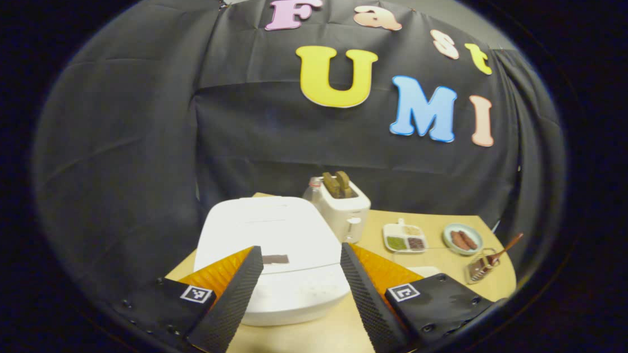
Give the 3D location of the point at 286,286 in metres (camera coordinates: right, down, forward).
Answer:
(-0.036, 0.184, 0.215)

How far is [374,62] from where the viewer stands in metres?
0.649

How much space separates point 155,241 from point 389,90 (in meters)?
1.391

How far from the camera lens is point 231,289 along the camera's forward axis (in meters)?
0.075

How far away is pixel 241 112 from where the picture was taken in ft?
2.545

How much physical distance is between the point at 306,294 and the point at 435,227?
724 mm

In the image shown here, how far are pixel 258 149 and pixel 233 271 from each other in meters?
0.796

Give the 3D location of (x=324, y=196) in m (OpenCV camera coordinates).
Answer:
(0.035, 0.073, 0.562)

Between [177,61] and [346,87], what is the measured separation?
892mm

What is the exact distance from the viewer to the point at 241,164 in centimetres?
86.3

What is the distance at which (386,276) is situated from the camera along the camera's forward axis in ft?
0.300

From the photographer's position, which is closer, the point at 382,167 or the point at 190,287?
the point at 190,287

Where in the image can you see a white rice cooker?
(271, 235)

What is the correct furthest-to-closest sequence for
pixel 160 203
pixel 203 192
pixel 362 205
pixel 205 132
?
pixel 203 192 → pixel 205 132 → pixel 160 203 → pixel 362 205

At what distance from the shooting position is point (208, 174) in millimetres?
904

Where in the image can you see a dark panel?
(275, 259)

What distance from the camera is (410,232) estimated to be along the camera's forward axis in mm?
613

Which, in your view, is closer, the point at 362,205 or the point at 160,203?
the point at 362,205

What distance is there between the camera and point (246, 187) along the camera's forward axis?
906 millimetres
